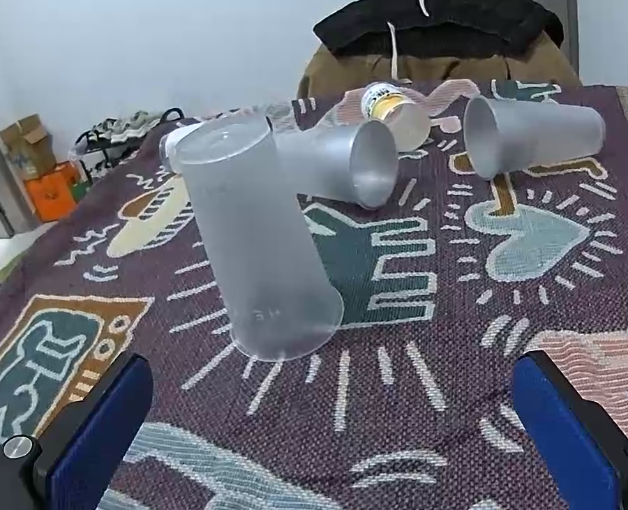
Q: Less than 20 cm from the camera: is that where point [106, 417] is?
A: yes
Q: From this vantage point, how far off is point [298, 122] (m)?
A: 0.648 m
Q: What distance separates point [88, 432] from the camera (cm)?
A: 7.5 cm
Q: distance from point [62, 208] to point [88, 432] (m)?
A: 2.916 m
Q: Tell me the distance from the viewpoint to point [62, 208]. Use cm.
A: 248.1 cm
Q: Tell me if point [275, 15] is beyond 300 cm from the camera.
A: no
